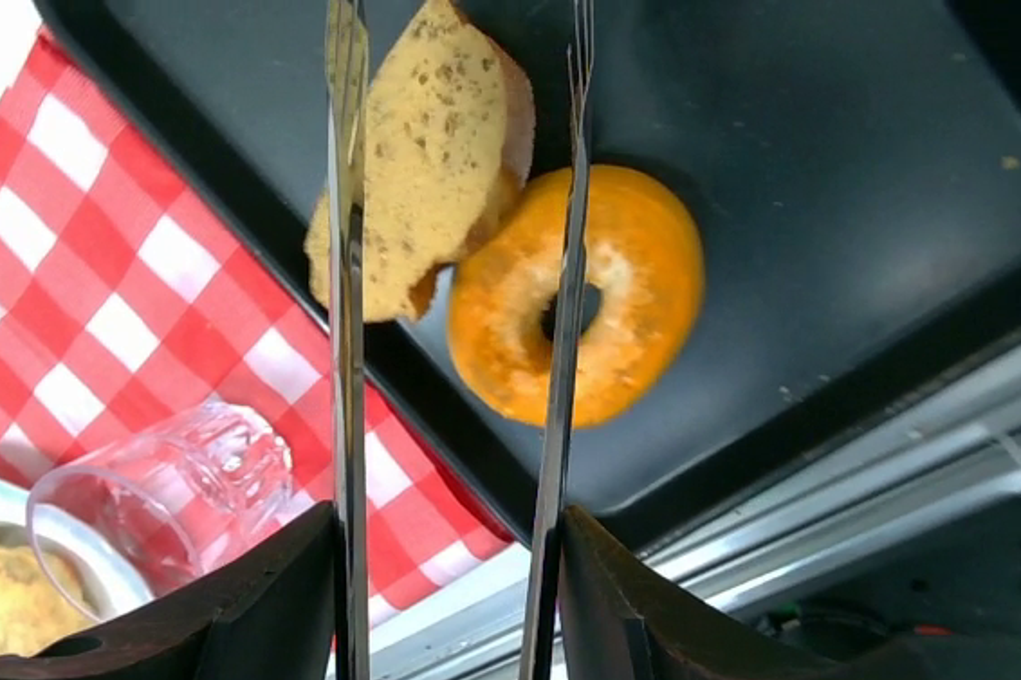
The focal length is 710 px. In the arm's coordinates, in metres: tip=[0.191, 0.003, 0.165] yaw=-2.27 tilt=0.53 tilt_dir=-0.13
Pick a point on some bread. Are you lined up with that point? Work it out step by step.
Bread: pixel (450, 127)
Where the gripper would land: (578, 324)
Offset right in the image ≈ -0.036 m
Offset up in the image ≈ 0.073 m
Image right, in the arm's axes = (cos(yaw), sin(yaw)) = (cos(-2.27), sin(-2.27)) = (-0.644, -0.765)
Image up, in the arm's axes = (-sin(yaw), cos(yaw)) = (0.765, -0.644)
Move = offset right × image right + offset up × image up = -0.036 × (-0.644, -0.765) + 0.073 × (0.765, -0.644) = (0.079, -0.019) m
Goal = tip + move = (0.191, 0.003) + (0.079, -0.019) = (0.270, -0.016) m
Length of the move = √(0.079² + (-0.019)²) = 0.081 m
Lined up (within 0.02 m)? 0.081 ≥ 0.02, so no
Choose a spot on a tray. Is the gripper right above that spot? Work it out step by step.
Tray: pixel (846, 145)
Where the gripper would land: (578, 324)
Offset right in the image ≈ 0.085 m
Offset up in the image ≈ 0.067 m
Image right, in the arm's axes = (cos(yaw), sin(yaw)) = (cos(-2.27), sin(-2.27)) = (-0.644, -0.765)
Image up, in the arm's axes = (-sin(yaw), cos(yaw)) = (0.765, -0.644)
Move = offset right × image right + offset up × image up = 0.085 × (-0.644, -0.765) + 0.067 × (0.765, -0.644) = (-0.003, -0.108) m
Goal = tip + move = (0.191, 0.003) + (-0.003, -0.108) = (0.188, -0.105) m
Length of the move = √((-0.003)² + (-0.108)²) = 0.108 m
Lined up (within 0.02 m)? 0.108 ≥ 0.02, so no
